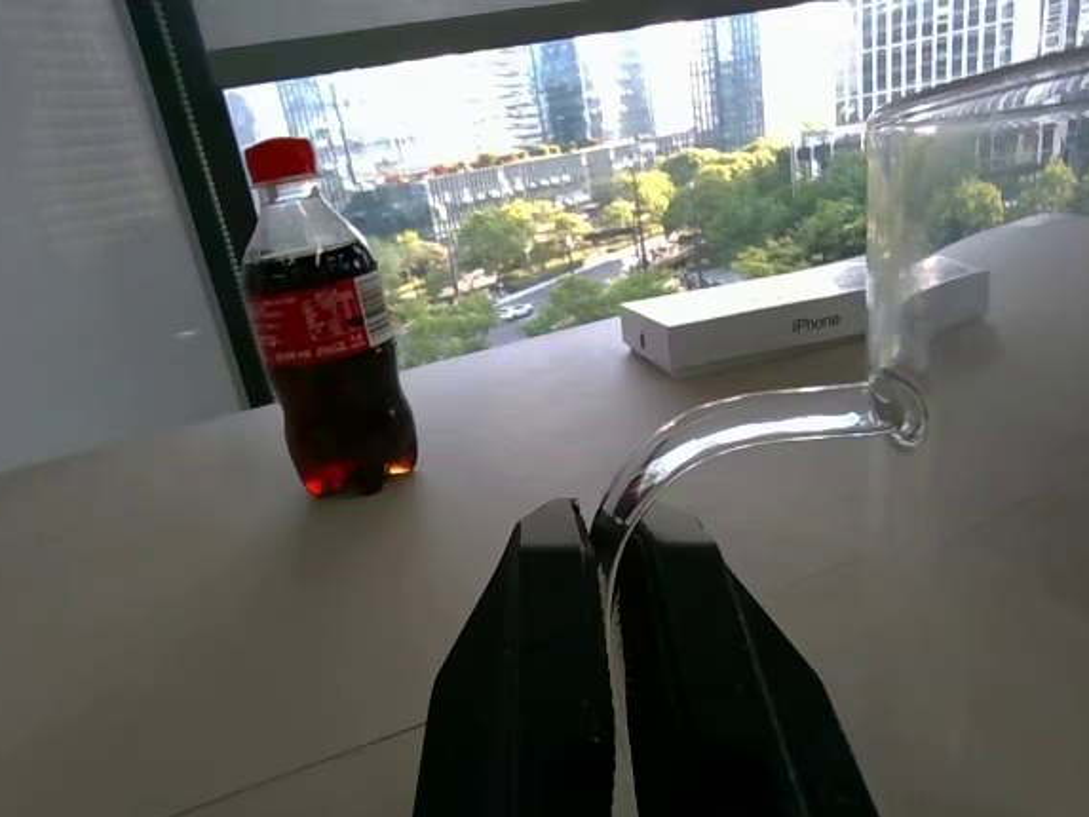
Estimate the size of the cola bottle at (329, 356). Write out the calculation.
Real size ≈ 15.6 cm
Endpoints: (279, 139), (361, 493)
Size in pixels = √((361 − 279)² + (493 − 139)²) = 363 px
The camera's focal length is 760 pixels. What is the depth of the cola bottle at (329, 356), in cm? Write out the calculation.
Depth = focal length × real size / size in pixels = 760 × 15.6 / 363 = 32.7 cm
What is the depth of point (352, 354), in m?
0.325
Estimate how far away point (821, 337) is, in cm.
44.5
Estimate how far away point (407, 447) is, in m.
0.356
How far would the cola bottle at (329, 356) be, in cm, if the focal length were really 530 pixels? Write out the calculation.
Depth = focal length × real size / size in pixels = 530 × 15.6 / 363 = 22.8 cm
